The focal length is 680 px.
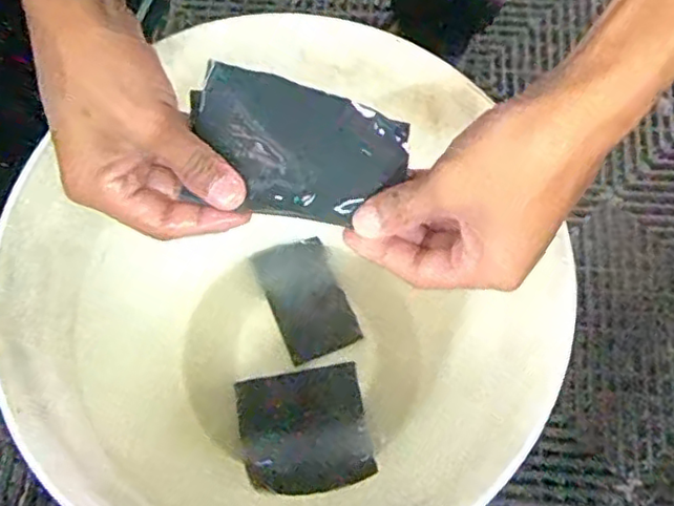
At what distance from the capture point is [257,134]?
0.358 metres

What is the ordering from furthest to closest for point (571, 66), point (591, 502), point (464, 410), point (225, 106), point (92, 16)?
point (591, 502) → point (464, 410) → point (225, 106) → point (92, 16) → point (571, 66)

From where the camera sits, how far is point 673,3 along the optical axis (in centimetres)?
25.8

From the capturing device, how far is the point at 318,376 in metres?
0.605

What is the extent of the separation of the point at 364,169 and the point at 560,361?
14.2 centimetres

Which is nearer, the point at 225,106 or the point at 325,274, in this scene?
the point at 225,106

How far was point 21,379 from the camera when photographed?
36.0 centimetres

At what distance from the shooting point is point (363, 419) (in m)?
0.584

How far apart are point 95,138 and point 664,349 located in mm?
545

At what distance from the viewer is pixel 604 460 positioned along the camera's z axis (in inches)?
23.80

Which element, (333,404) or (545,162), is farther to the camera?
(333,404)

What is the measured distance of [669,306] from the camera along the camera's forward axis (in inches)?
25.53

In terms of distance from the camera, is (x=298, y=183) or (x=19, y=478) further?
(x=19, y=478)

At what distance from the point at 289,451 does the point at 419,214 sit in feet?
1.046

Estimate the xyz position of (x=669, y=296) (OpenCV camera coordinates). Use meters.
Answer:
(0.318, 0.042, 0.649)

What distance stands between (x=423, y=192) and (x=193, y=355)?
1.142 ft

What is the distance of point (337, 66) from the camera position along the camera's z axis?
437 mm

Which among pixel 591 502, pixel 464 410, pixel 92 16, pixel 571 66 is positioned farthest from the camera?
pixel 591 502

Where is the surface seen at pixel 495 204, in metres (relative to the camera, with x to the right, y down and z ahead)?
(0.070, -0.022, 0.299)

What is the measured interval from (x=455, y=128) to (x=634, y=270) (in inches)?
12.79

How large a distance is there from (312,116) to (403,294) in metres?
0.297

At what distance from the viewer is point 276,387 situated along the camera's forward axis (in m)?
0.600

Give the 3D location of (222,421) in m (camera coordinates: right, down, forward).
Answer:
(-0.099, 0.145, 0.584)
